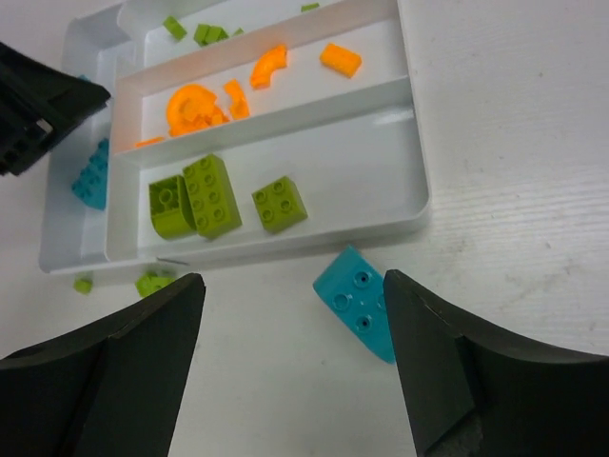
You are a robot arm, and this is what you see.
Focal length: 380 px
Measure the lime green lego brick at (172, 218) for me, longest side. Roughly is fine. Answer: It comes to about 5cm.
